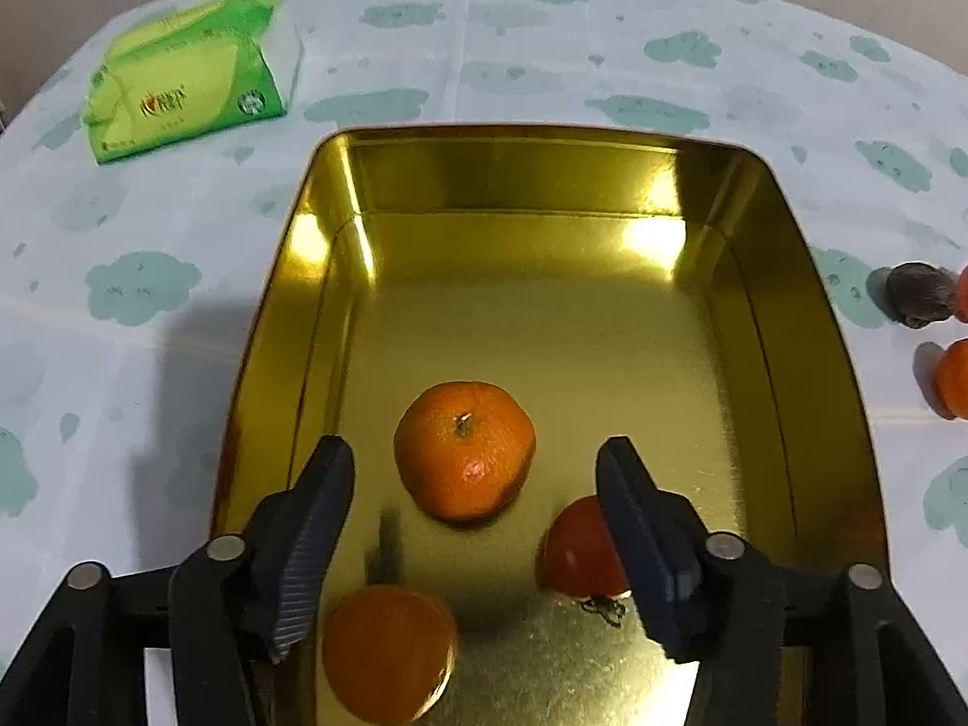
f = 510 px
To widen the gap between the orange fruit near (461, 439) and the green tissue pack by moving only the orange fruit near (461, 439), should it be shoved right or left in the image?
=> right
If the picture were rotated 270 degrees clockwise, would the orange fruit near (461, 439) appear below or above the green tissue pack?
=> above
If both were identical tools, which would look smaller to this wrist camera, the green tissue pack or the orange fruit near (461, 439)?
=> the green tissue pack
